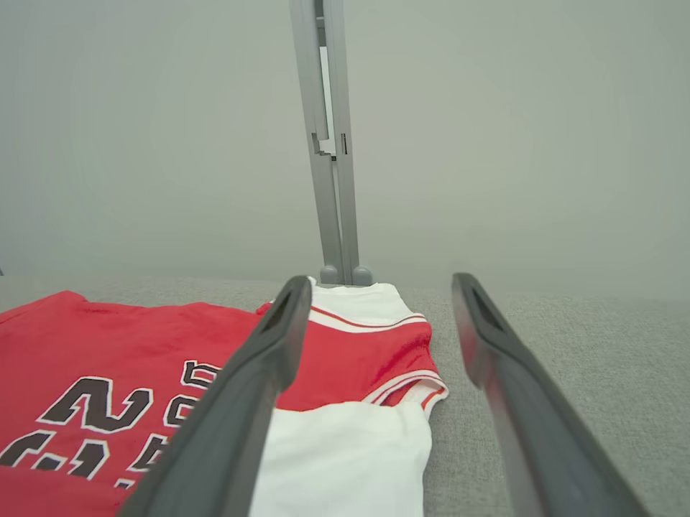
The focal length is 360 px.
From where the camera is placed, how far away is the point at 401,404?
0.748 feet

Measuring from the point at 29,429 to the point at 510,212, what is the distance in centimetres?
65.7

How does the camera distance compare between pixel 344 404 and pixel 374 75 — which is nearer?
pixel 344 404

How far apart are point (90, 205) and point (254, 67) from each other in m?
0.525

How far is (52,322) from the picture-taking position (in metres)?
0.365

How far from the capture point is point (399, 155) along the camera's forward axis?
0.612 m

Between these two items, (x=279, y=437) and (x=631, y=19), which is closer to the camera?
(x=279, y=437)

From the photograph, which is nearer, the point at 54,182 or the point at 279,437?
the point at 279,437

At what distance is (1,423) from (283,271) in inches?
21.32

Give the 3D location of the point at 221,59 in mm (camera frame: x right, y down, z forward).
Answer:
(-213, -343, 617)

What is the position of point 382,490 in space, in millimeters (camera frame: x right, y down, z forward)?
(20, 120, 181)

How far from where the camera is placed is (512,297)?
0.383 metres

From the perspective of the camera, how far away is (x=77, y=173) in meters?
0.801

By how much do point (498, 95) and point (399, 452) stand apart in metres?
0.537

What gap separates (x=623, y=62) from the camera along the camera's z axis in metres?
0.472

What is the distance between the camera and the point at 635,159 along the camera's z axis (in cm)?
52.1

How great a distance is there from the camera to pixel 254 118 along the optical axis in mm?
648

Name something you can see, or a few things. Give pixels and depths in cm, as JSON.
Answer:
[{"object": "pale wall", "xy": [591, 143], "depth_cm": 52.9}]
